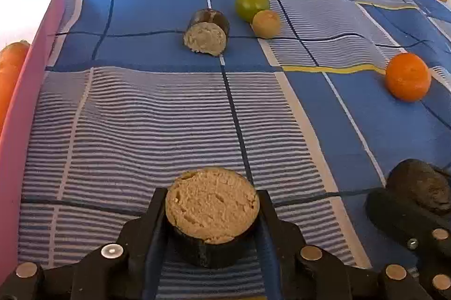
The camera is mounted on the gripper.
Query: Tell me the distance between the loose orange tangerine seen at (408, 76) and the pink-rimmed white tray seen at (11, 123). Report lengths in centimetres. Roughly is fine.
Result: 25cm
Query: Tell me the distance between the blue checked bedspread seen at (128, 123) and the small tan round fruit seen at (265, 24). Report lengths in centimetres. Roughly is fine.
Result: 14cm
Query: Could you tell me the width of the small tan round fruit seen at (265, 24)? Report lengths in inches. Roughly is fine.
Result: 1in
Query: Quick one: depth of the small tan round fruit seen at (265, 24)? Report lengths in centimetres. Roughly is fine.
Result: 22cm
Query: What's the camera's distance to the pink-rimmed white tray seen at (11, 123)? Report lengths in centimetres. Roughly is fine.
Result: 11cm
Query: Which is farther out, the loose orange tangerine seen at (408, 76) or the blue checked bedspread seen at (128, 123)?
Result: The loose orange tangerine
